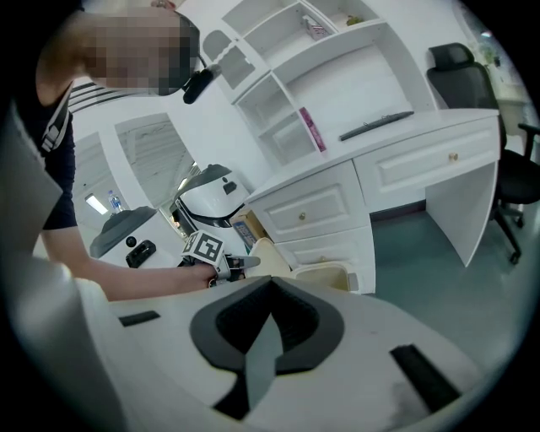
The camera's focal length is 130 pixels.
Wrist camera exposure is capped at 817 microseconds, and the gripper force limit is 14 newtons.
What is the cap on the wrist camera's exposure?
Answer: 817 microseconds
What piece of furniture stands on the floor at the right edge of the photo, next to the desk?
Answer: Chair
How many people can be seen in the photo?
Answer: Just one
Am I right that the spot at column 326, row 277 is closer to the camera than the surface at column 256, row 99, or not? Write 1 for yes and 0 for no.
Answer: 1
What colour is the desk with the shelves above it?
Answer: The desk is white.
